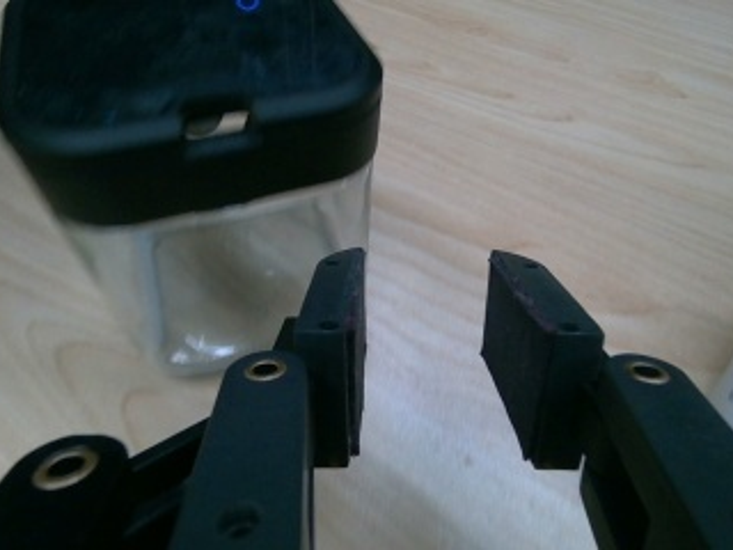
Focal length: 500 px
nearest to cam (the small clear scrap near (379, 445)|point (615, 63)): No small clear scrap in view.
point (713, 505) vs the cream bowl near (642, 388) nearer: Not in view.
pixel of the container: (202, 173)
